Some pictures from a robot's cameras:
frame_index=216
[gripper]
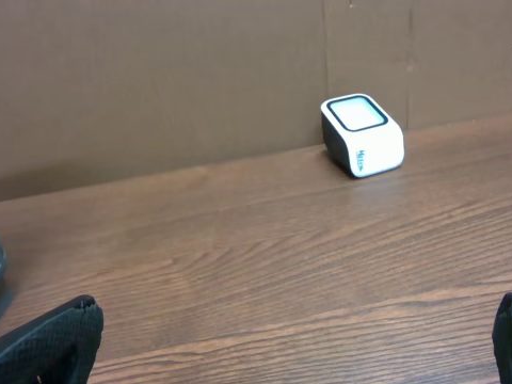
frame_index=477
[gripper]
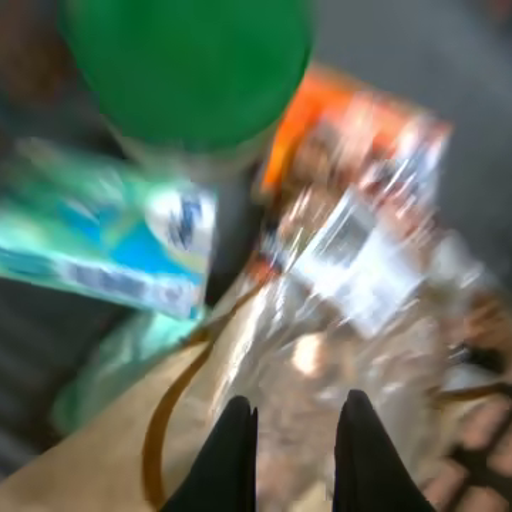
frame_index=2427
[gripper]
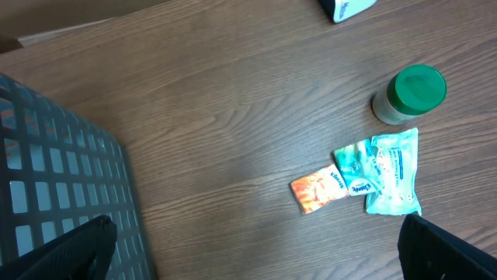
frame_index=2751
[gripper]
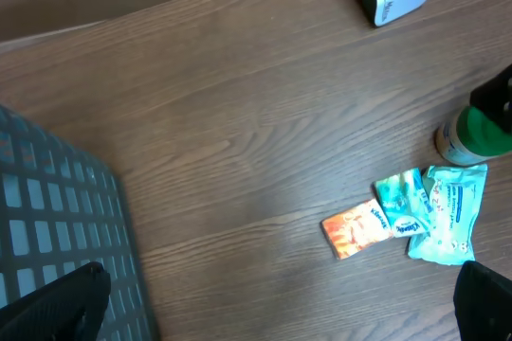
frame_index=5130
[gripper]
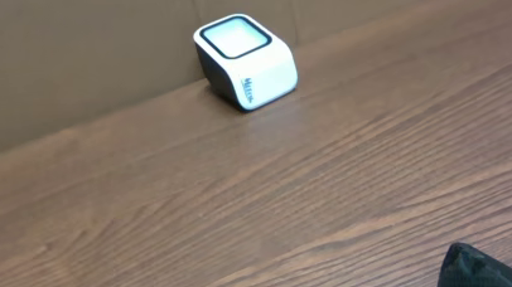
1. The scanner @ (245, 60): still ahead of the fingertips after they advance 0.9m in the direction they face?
no
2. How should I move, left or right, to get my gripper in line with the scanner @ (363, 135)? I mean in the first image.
right
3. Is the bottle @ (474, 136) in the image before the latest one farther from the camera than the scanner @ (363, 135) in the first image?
no
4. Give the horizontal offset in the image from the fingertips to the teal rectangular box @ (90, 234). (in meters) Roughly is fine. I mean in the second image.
0.07m to the left
